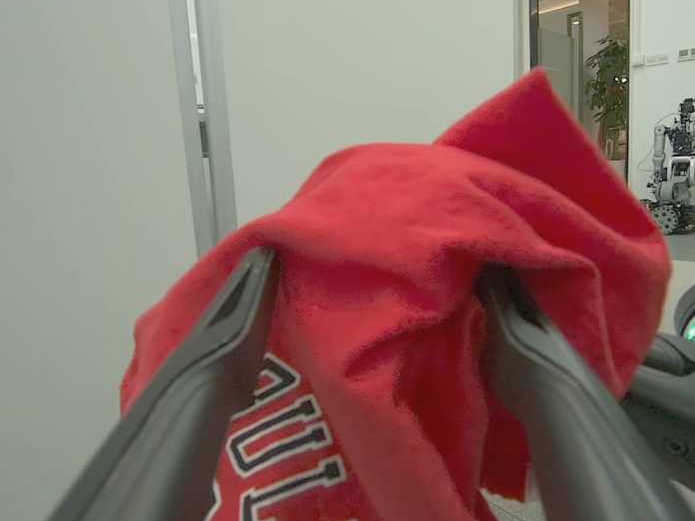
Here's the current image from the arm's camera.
the spot at (327, 39) depth:
0.968 meters.
nearest to cam (the spot at (486, 73)|the spot at (279, 53)):
The spot at (279, 53).
the spot at (570, 24) vs the spot at (120, 325) depth delta:
3.747 meters.
viewer distance to the spot at (428, 46):
1.163 meters.
3D dist the spot at (351, 82) to the spot at (279, 53):
0.182 meters.
measured distance the spot at (486, 73) to the spot at (428, 46):
0.250 meters.
measured depth of the spot at (351, 82):
1.022 meters.
